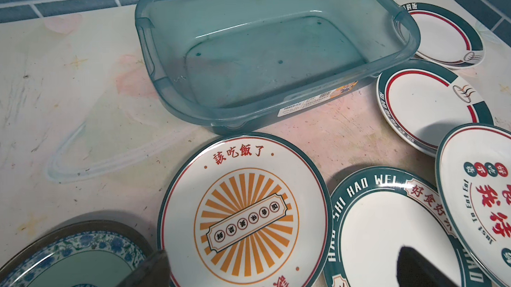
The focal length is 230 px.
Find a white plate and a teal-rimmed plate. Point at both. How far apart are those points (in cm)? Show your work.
White plate: pixel (246, 220), depth ≈ 25.9 cm
Teal-rimmed plate: pixel (389, 213), depth ≈ 28.1 cm
Offset across the image ≈ 16.9 cm
Depth offset = 28.1 - 25.9 = 2.2 cm
Distance = √(offset across the image² + depth offset²) = √(16.9² + 2.2²) = 17.0 cm
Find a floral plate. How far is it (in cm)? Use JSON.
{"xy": [71, 266], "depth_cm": 22.3}
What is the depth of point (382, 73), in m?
0.378
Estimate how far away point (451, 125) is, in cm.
36.4
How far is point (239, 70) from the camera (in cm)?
36.4
